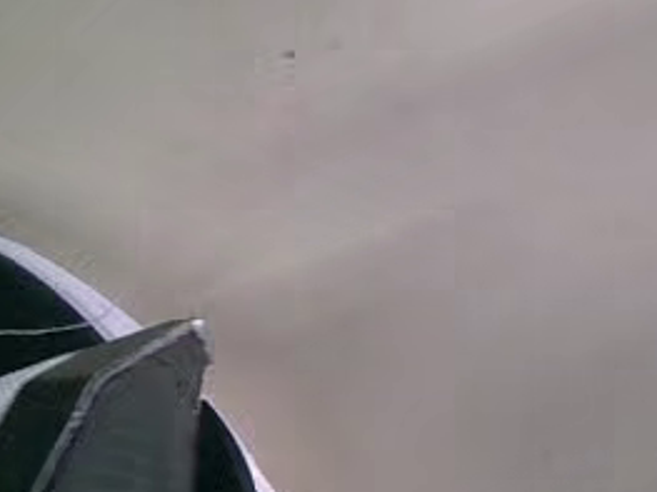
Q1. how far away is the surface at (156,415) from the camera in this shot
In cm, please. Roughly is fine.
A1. The camera is 9 cm from the surface at (156,415).

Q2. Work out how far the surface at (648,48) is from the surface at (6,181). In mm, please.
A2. Estimated: 98 mm.

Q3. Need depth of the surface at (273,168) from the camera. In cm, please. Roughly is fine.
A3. Roughly 14 cm.

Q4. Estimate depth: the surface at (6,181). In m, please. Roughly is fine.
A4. Roughly 0.15 m from the viewpoint.

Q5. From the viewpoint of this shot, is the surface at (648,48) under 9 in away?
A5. yes

